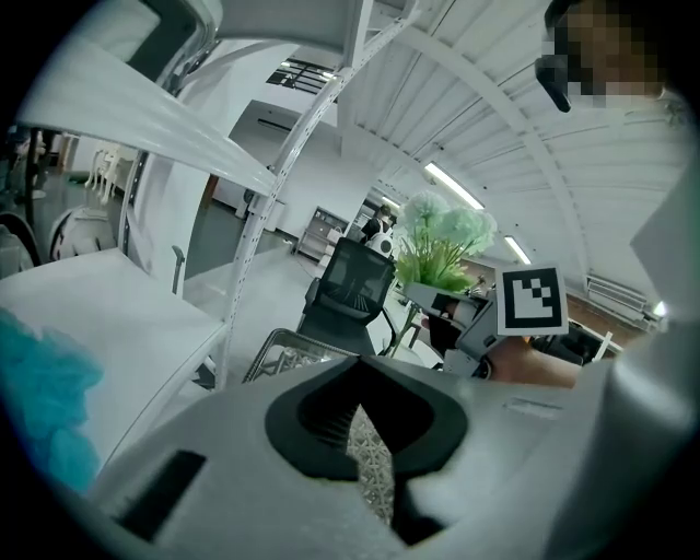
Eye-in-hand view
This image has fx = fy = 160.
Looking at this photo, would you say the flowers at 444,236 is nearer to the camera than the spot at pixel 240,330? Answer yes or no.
Yes.
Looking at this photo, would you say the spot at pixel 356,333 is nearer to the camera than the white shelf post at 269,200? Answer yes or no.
No.
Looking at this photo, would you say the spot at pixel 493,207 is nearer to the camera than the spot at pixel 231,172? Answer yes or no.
No.
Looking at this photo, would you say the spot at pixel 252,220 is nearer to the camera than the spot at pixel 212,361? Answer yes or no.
Yes.
